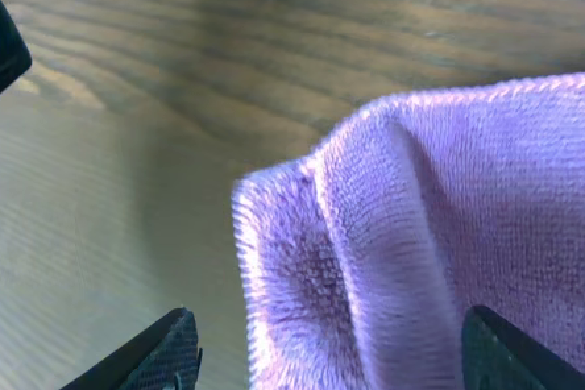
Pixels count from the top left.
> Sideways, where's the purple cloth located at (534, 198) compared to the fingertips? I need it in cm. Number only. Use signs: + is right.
+6.6
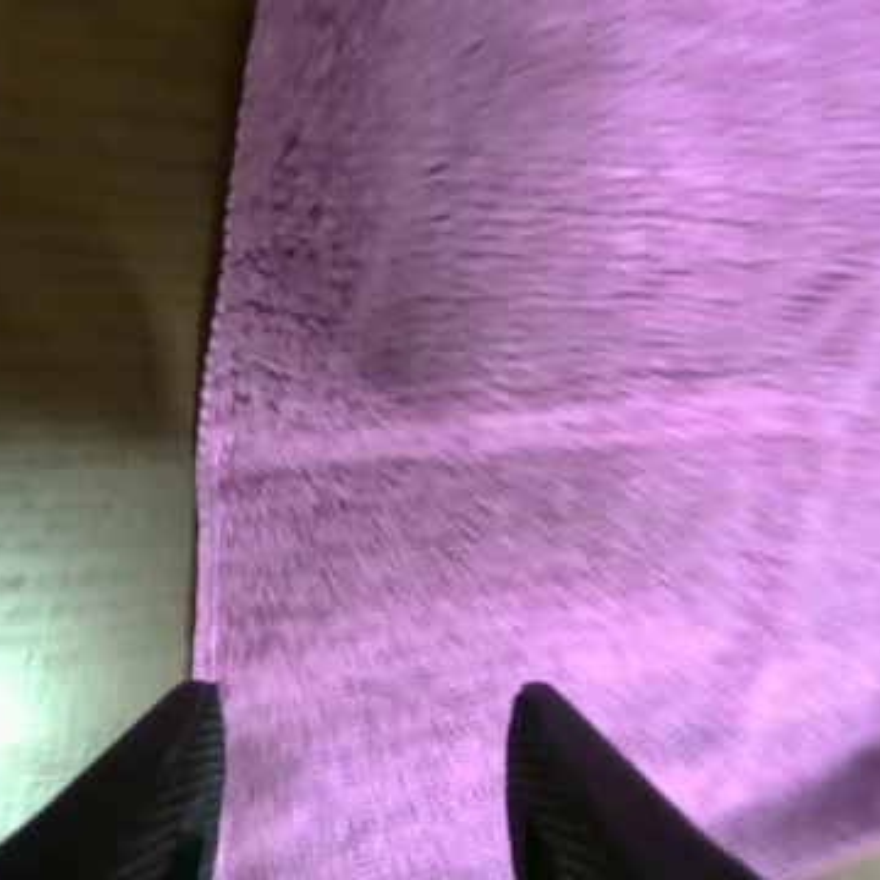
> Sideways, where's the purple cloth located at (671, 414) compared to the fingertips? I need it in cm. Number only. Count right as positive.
+6.5
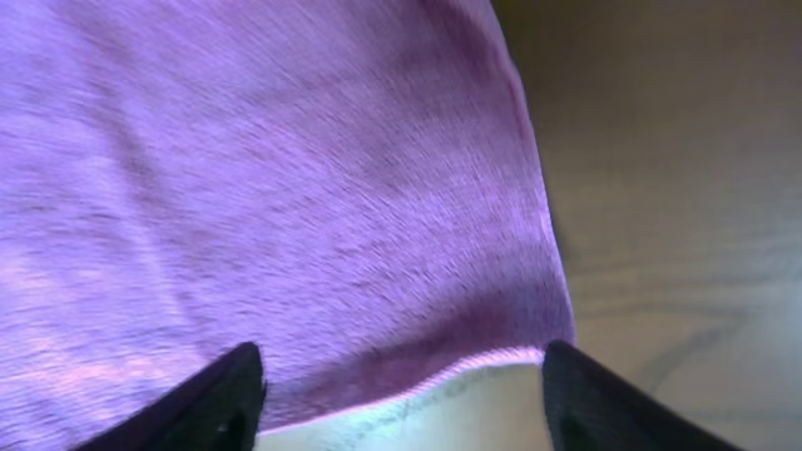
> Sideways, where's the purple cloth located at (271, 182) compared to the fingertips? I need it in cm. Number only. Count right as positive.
-4.8
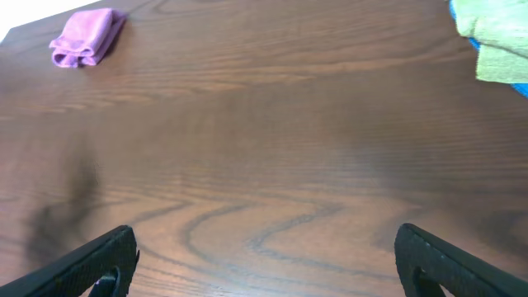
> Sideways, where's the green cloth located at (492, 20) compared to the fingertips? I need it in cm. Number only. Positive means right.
+24.0
